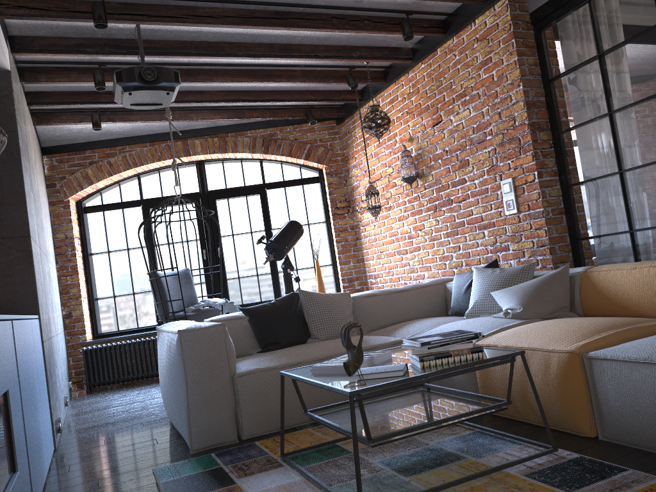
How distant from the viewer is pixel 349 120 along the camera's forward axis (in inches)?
252

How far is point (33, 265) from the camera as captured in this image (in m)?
3.56

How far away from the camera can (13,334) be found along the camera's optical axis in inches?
93.0

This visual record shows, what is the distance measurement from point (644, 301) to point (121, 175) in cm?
550

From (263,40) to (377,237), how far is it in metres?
2.48

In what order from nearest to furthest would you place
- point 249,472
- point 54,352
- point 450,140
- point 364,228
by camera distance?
point 249,472 < point 54,352 < point 450,140 < point 364,228

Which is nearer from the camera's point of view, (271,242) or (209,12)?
(209,12)

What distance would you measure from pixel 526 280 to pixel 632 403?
59.3 inches

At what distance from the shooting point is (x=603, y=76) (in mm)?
3565

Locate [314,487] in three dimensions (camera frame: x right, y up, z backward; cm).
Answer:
(-5, -91, -218)

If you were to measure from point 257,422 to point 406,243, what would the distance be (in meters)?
2.93

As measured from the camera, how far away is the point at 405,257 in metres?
5.63

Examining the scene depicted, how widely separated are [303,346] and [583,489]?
2006 mm

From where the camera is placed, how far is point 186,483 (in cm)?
247

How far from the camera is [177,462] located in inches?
111

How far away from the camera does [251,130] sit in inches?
259

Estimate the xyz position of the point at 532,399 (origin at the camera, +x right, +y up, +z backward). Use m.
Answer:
(0.91, -0.67, -2.52)

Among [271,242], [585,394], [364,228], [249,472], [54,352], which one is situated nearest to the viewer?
[585,394]

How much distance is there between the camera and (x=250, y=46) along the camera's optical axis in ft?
14.6

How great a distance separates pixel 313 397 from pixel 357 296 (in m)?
1.17

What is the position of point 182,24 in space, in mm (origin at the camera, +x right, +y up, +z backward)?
(-964, 1492, -3757)

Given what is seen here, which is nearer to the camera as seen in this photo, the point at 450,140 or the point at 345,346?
the point at 345,346

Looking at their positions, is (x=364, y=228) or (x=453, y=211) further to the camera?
(x=364, y=228)
